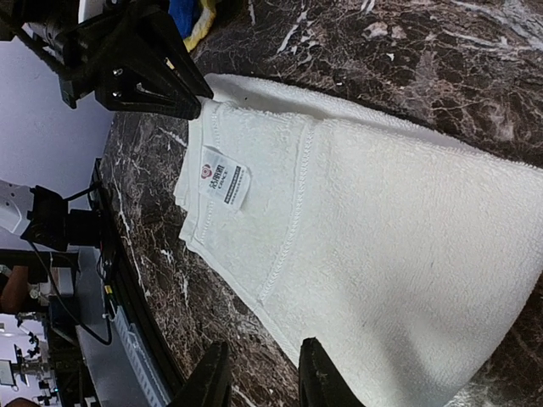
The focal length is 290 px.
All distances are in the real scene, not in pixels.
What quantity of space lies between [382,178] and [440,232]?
0.114ft

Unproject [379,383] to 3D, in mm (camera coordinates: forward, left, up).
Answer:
(110, -54, -84)

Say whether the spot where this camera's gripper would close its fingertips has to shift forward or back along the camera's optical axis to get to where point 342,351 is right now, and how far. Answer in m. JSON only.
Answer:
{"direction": "forward", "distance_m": 0.035}

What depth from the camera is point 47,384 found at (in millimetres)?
2062

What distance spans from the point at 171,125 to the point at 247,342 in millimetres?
237

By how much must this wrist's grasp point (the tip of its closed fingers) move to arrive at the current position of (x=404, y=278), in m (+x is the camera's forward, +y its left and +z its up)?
(0.018, -0.060, 0.020)

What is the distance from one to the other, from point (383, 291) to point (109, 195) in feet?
1.603

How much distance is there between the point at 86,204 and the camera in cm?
59.7

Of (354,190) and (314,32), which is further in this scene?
(314,32)

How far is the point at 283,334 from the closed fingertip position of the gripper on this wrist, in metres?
0.072

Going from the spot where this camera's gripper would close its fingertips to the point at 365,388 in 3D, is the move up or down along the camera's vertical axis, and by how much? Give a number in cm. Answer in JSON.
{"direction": "down", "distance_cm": 3.7}

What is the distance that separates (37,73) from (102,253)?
0.388 metres

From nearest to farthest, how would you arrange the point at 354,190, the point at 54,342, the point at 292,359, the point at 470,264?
the point at 470,264 → the point at 354,190 → the point at 292,359 → the point at 54,342

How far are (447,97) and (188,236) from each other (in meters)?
0.207

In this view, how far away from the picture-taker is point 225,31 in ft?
0.833

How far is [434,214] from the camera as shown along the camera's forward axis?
0.338 ft

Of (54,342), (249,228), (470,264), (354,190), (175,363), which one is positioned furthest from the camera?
(54,342)

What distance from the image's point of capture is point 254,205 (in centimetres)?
17.9

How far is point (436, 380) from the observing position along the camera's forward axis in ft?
0.299

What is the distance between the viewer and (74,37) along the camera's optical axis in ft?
0.439

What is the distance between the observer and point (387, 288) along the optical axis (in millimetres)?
117

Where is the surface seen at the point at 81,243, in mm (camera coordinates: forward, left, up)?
(421, 305, -67)

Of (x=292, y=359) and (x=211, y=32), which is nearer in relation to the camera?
(x=292, y=359)

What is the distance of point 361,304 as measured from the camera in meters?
0.125

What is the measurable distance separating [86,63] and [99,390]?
2.328 ft

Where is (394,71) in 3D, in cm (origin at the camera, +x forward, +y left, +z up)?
(13.3, -6.9, 7.1)
